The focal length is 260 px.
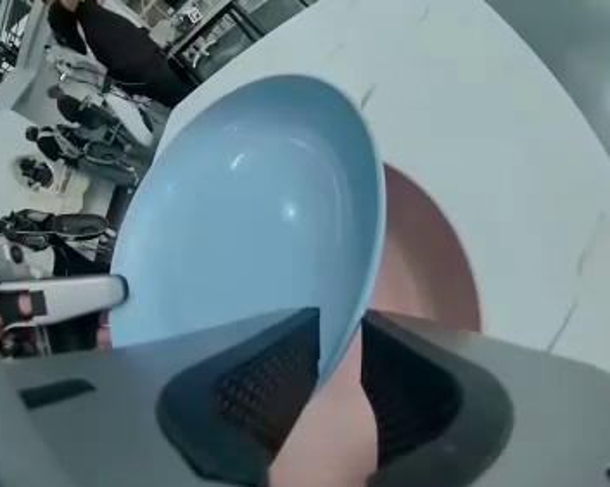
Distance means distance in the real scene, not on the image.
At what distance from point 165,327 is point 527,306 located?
24.5cm

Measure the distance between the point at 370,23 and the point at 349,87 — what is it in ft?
0.40

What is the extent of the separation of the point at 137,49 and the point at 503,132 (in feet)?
5.75

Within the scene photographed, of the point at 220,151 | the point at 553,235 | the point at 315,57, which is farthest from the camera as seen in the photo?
the point at 315,57

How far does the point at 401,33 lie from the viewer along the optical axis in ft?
0.75

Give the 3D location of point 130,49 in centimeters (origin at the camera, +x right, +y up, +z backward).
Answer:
(-101.6, 99.9, -107.9)

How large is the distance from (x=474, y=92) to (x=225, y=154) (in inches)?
8.42

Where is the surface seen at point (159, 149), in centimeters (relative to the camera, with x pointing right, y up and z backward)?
(-36.6, 21.7, -59.0)

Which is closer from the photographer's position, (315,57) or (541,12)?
(315,57)

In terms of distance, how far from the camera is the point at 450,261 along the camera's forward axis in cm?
14.1

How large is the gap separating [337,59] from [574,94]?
1155 millimetres

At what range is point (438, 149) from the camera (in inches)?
7.13

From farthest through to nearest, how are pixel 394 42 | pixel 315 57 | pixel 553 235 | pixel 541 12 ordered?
1. pixel 541 12
2. pixel 315 57
3. pixel 394 42
4. pixel 553 235

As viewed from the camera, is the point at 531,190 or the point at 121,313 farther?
the point at 121,313

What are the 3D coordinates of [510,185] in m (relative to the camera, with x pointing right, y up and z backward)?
(0.140, 0.034, -0.142)

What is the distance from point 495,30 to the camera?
0.16 metres

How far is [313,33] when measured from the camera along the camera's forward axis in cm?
33.5

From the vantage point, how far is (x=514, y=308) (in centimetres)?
13.1

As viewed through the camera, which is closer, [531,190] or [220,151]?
[531,190]

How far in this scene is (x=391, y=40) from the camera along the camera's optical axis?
0.23 m

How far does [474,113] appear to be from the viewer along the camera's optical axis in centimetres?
16.5

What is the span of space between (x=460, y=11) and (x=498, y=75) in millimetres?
118

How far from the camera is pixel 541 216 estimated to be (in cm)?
12.7
